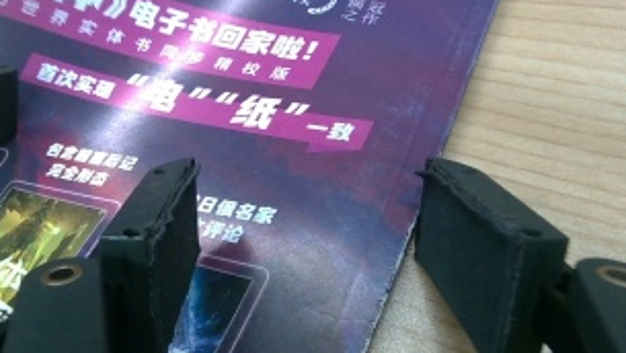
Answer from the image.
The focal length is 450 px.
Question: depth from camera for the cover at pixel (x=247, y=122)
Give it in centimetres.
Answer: Around 13.3 centimetres.

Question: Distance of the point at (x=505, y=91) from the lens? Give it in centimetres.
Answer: Around 13.6 centimetres.

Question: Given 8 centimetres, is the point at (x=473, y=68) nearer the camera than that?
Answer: No.

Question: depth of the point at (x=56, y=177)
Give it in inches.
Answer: Somewhere near 5.1 inches.

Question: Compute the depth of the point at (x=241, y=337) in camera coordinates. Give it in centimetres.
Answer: I'd estimate 10.2 centimetres.

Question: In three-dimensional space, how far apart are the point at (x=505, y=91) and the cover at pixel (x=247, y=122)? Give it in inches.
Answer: That's roughly 3.0 inches.

